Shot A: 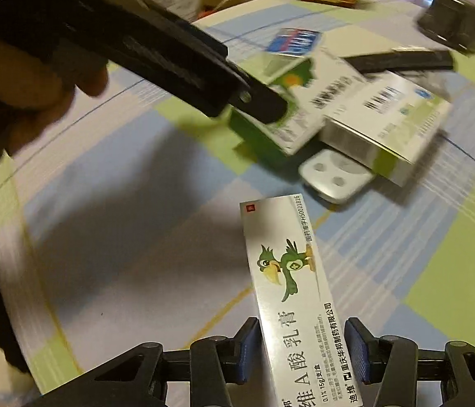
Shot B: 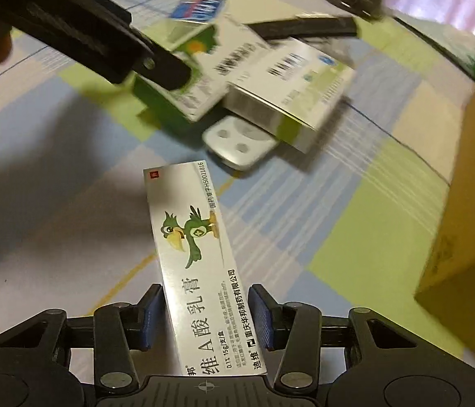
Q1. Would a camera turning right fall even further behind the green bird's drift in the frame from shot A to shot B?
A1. yes

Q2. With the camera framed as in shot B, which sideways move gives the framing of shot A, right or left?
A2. left

